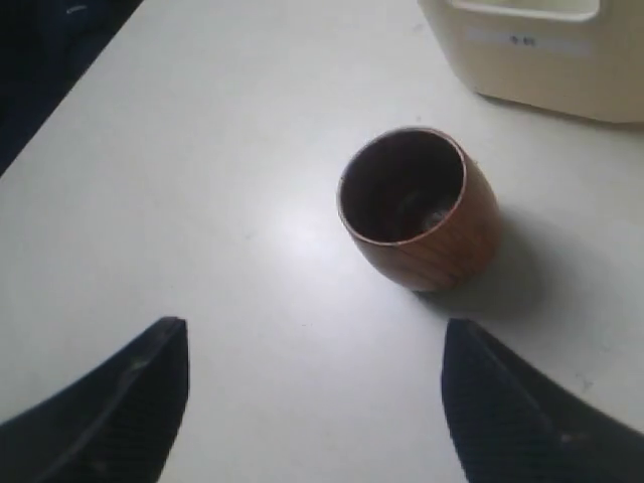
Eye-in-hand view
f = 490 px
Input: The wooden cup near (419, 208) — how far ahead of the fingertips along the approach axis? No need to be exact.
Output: 18 centimetres
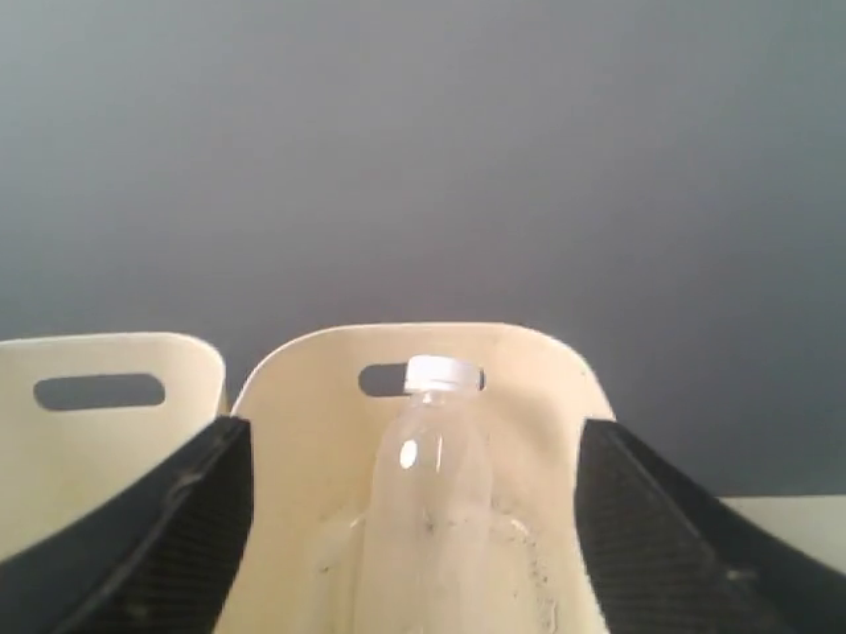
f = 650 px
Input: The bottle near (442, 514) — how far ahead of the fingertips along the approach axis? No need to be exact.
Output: 19 centimetres
